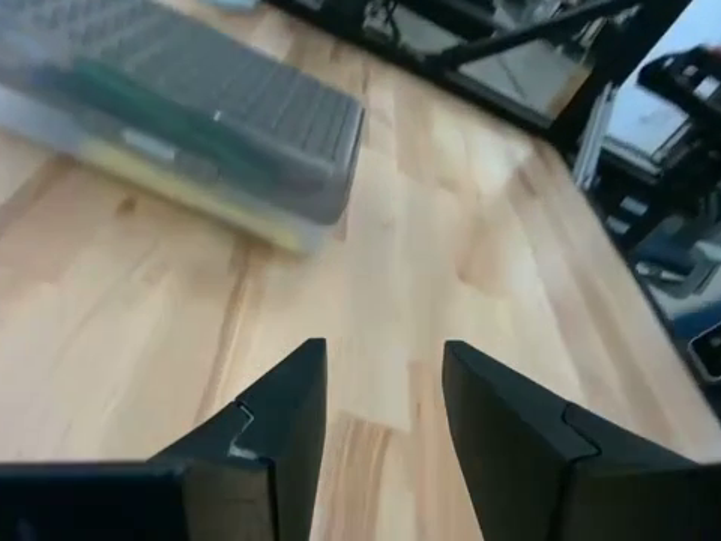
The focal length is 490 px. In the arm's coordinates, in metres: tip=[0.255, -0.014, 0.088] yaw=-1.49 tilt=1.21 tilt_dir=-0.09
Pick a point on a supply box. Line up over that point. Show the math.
Supply box: pixel (156, 122)
Going straight down, the gripper lands at: (252, 523)
Error right in the picture ≈ -0.086 m
Error up in the picture ≈ 0.160 m
Picture right, in the arm's axes = (cos(yaw), sin(yaw)) = (cos(-1.49), sin(-1.49)) = (0.081, -0.997)
Picture up, in the arm's axes = (-sin(yaw), cos(yaw)) = (0.997, 0.081)
Move = error right × picture right + error up × picture up = -0.086 × (0.081, -0.997) + 0.160 × (0.997, 0.081) = (0.153, 0.099) m
Goal = tip + move = (0.255, -0.014) + (0.153, 0.099) = (0.408, 0.085) m
Distance to move = √(0.153² + 0.099²) = 0.182 m
Lined up already (within 0.02 m)? 0.182 ≥ 0.02, so no
